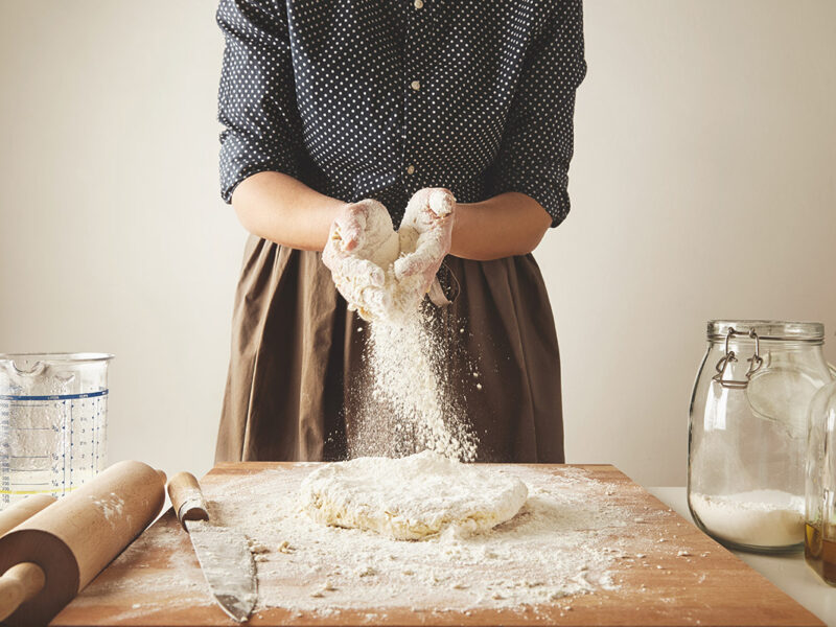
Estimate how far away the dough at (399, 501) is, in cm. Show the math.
Opposite edges: (299, 509), (527, 487)
Actual size: about 25.9 cm
Size in pixels = sqrt((527 - 299)^2 + (509 - 487)^2) = 229 px
Focal length: about 740 px
Distance = focal length * actual size / size in pixels = 740 * 25.9 / 229 = 83.7 cm
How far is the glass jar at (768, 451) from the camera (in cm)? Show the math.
Opposite edges: (777, 320), (731, 548)
Actual size: about 24.7 cm
Size in pixels = sqrt((777 - 731)^2 + (548 - 320)^2) = 233 px
Distance = focal length * actual size / size in pixels = 740 * 24.7 / 233 = 78.4 cm
